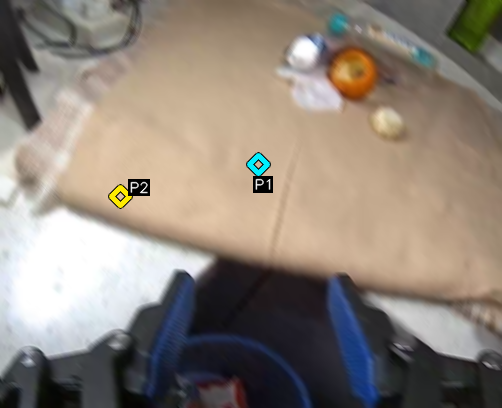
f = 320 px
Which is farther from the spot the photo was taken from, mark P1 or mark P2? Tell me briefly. Mark P1 is the farther one.
